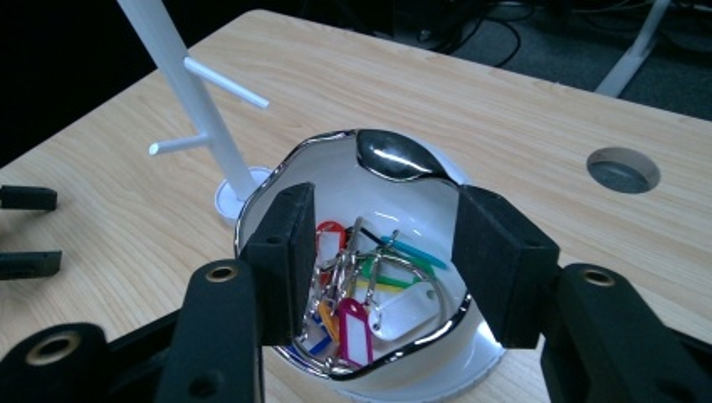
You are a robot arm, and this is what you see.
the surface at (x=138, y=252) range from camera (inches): 12
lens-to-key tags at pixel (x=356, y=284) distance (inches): 9
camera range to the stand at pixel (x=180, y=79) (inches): 9
